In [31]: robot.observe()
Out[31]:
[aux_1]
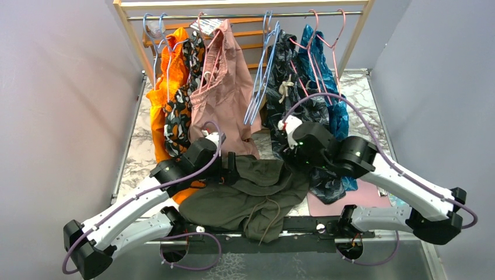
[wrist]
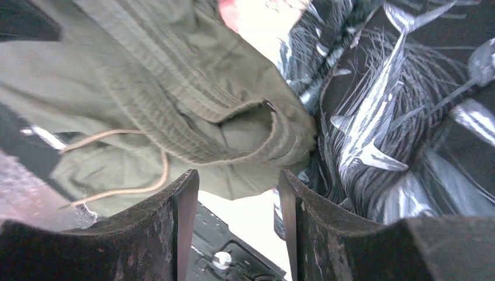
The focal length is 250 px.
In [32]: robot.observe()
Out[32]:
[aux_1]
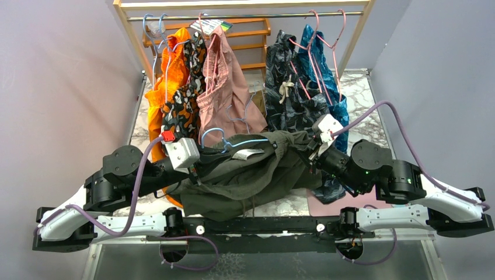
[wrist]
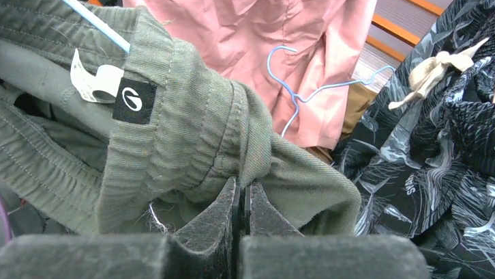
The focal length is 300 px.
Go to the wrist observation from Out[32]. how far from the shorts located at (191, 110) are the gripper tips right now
approx. 4.5 centimeters
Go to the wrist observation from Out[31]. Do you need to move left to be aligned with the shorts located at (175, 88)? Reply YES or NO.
YES
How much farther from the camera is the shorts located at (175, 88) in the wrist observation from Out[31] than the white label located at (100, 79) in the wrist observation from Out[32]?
14.6 centimeters
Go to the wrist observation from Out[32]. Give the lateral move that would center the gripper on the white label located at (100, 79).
left 8.1 centimeters
